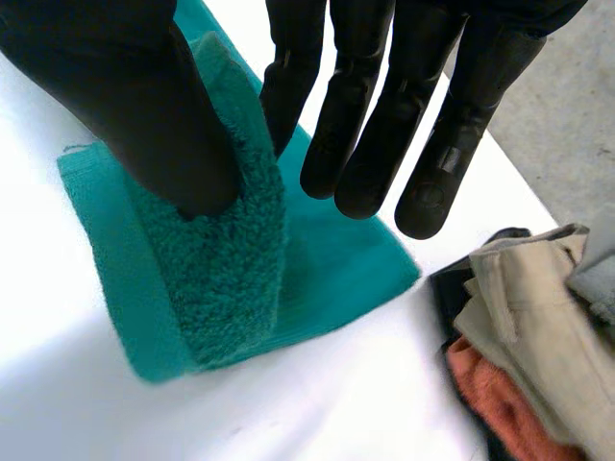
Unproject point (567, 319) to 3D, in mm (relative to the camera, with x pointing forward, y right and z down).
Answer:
(211, 148, 52)

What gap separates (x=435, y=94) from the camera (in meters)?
0.578

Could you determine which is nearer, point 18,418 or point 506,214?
point 18,418

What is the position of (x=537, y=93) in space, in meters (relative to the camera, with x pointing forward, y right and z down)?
(0.563, 0.351, -0.201)

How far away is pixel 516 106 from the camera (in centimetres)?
58.7

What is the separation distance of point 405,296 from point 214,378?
0.184m

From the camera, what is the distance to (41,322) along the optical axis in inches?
7.56

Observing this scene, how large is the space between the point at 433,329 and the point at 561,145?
0.416 metres

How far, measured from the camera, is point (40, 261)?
0.204 metres

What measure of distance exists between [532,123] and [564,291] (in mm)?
463

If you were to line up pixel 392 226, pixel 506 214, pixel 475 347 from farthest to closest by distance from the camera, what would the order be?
pixel 506 214
pixel 392 226
pixel 475 347

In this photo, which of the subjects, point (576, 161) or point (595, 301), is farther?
point (576, 161)

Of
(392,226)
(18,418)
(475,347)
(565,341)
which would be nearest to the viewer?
(18,418)

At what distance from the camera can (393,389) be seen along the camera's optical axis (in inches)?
11.18

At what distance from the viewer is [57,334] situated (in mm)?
193

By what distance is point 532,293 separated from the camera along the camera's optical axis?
21.8cm

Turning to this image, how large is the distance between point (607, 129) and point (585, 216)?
132 mm

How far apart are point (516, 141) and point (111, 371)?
0.638 m

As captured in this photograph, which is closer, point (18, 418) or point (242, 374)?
point (18, 418)

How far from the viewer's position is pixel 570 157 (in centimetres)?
56.3

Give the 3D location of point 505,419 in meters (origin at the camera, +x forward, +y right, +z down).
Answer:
(0.253, 0.136, 0.130)

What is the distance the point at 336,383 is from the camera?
26.2 cm

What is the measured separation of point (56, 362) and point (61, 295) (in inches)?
1.37
